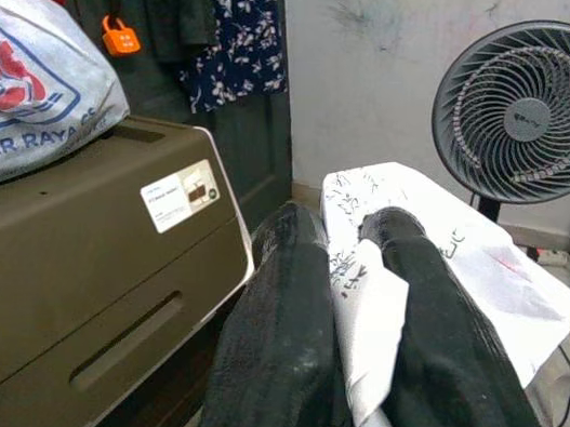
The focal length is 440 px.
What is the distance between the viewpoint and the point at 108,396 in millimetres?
429

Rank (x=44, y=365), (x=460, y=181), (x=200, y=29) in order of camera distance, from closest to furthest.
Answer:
(x=44, y=365)
(x=460, y=181)
(x=200, y=29)

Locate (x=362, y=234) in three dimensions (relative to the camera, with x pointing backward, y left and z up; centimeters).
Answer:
(-9.3, -1.7, -0.4)

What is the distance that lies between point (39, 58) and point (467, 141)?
0.591m

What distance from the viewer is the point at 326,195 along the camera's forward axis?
10.2cm

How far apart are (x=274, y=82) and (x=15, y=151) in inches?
40.01

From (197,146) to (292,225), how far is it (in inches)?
18.23

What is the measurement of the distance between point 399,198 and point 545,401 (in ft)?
3.744

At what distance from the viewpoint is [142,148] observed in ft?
1.761

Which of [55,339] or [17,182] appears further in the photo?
[17,182]

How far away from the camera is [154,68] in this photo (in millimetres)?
1095

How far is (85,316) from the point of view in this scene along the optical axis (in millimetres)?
411

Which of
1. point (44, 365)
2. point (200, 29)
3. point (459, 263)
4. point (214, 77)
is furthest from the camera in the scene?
point (214, 77)

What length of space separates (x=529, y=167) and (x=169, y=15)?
84.7 centimetres

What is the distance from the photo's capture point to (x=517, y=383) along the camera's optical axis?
57 millimetres

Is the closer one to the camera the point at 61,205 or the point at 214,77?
the point at 61,205

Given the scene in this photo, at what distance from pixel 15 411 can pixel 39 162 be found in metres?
0.256

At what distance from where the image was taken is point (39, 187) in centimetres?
44.8

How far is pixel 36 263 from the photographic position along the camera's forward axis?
38.0 centimetres

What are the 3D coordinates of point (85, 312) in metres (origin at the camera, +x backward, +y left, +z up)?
(-0.411, 0.181, -0.091)

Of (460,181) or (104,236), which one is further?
(460,181)

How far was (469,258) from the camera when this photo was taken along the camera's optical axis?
0.097 metres

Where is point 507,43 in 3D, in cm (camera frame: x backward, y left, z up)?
(-61.0, -32.1, 24.5)
